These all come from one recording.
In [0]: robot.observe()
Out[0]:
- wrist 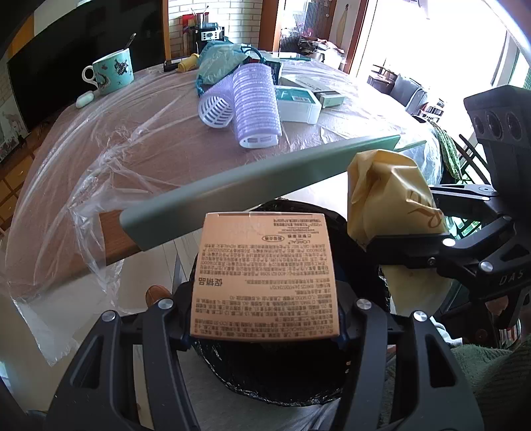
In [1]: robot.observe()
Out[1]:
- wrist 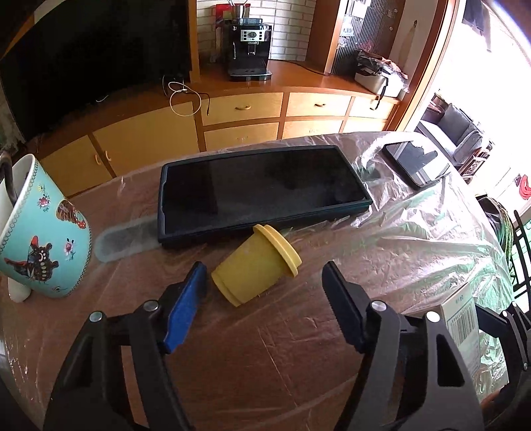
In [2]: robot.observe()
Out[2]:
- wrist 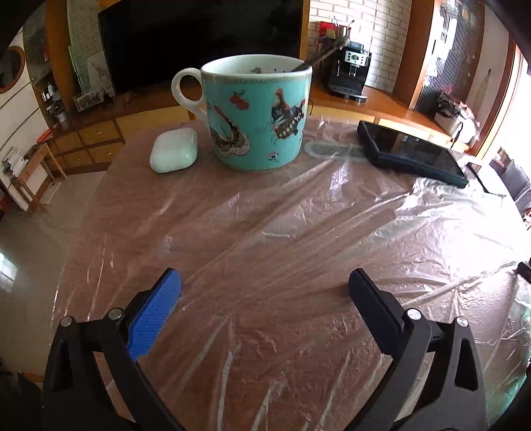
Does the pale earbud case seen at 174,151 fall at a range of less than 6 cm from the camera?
no
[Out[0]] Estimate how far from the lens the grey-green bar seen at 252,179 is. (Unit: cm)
around 13.2 cm
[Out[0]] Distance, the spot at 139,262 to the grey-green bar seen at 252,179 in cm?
around 92.9 cm
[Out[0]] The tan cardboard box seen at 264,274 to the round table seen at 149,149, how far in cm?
around 16.3 cm
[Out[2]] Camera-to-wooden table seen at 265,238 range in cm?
around 12.7 cm
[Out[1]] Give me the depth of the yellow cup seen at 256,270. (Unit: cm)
around 9.8 cm
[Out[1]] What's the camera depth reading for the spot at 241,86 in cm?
around 84.8 cm
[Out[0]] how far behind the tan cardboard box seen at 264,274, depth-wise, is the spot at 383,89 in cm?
around 181.3 cm
